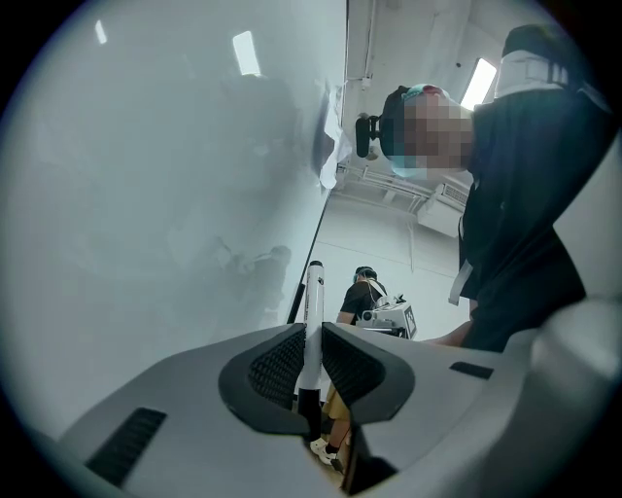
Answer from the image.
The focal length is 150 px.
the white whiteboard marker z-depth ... 10.9 cm.
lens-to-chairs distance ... Chairs not found.
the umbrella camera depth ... Not in the image.
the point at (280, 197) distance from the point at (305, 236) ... 19.9 cm.
